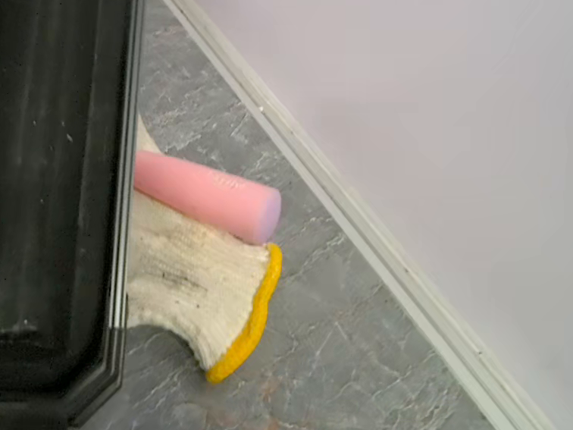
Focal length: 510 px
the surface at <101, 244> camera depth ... 17 centimeters.
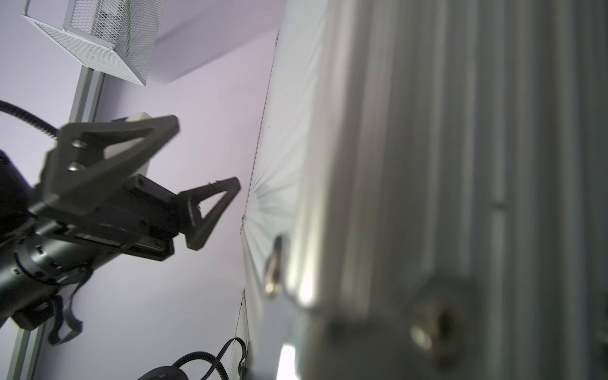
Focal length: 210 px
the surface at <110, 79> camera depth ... 44 centimeters.
